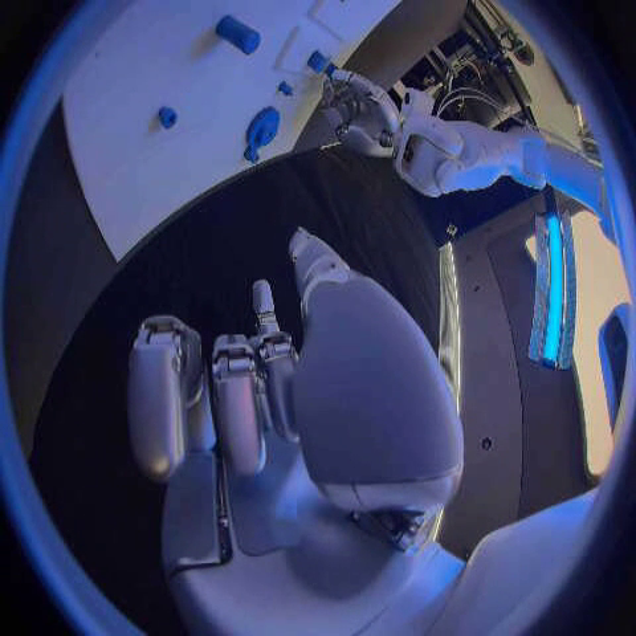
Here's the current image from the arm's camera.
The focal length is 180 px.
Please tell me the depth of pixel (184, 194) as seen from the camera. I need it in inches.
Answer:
7.2
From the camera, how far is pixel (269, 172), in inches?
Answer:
12.7
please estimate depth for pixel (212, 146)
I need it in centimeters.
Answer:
16.3
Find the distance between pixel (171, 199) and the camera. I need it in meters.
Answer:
0.166
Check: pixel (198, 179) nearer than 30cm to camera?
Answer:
yes
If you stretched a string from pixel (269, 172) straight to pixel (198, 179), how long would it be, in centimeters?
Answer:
17.8
